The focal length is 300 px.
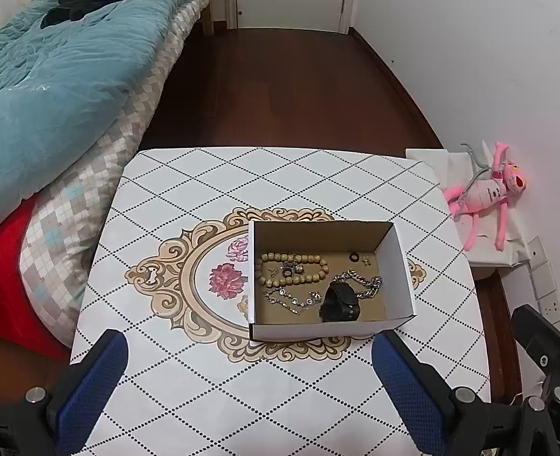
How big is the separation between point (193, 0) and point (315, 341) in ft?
4.749

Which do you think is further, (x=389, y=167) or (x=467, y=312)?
(x=389, y=167)

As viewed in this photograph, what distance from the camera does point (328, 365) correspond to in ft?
1.038

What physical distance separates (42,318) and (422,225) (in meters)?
0.611

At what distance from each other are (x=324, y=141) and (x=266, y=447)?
1.123 metres

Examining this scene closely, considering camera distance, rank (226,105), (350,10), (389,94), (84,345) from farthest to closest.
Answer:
(350,10) → (389,94) → (226,105) → (84,345)

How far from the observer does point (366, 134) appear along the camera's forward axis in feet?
4.099

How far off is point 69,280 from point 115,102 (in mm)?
338

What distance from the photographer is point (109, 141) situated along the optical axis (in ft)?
1.578

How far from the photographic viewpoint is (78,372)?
68 millimetres

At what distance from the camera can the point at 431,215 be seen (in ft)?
1.478

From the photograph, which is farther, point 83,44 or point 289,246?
point 83,44

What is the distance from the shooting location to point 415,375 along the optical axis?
3.09 inches

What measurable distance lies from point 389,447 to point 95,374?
343 mm

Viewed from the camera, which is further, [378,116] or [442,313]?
[378,116]

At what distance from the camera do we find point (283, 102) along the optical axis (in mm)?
1322

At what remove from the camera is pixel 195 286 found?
0.354 m

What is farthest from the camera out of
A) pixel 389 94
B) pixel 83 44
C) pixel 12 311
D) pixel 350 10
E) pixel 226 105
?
pixel 350 10

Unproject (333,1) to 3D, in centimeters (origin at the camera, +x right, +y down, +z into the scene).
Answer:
(44.2, -167.3, 171.3)

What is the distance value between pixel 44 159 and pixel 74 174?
0.075 metres

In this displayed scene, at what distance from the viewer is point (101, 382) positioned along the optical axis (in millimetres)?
75

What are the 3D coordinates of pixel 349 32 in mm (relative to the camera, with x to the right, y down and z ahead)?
(584, -1543, 1943)

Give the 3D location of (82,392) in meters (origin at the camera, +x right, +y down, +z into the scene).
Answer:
(-0.056, 0.048, 0.062)
